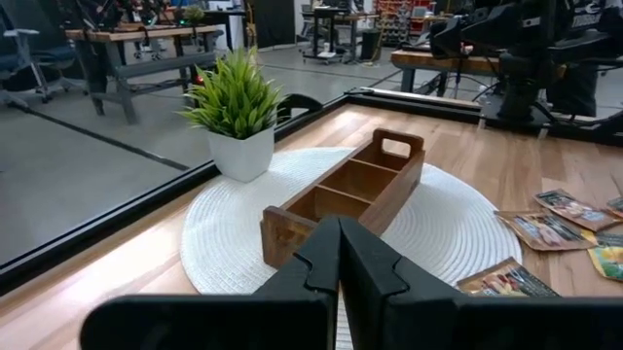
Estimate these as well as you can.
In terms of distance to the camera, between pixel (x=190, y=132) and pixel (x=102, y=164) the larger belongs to pixel (x=190, y=132).
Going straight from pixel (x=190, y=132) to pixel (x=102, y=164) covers 826mm.
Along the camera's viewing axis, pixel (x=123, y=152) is 2651mm out.
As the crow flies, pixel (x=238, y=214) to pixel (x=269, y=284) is 323mm.
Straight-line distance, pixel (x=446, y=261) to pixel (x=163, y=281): 265mm.
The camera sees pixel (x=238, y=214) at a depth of 374mm.
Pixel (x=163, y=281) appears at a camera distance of 284mm.
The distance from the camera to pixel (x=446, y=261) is 302mm.
